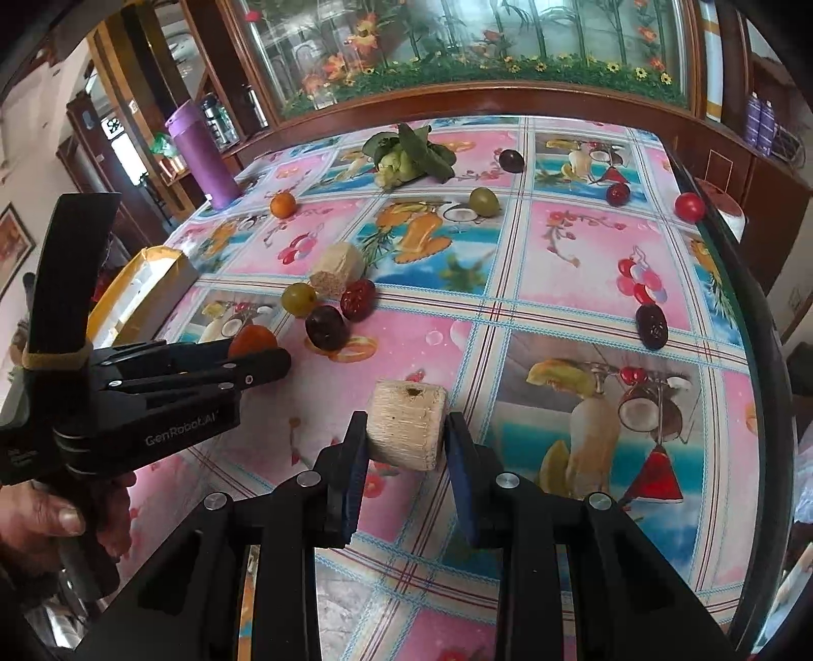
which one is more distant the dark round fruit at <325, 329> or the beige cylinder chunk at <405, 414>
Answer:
the dark round fruit
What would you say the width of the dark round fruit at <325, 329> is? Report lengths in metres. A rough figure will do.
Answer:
0.02 m
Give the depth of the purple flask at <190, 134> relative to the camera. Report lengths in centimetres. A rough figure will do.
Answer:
34 cm
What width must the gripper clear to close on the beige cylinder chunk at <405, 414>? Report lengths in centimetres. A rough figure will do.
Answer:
3 cm
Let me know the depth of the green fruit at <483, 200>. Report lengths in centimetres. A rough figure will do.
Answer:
23 cm
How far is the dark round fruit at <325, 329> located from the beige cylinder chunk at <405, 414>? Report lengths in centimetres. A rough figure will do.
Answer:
9 cm
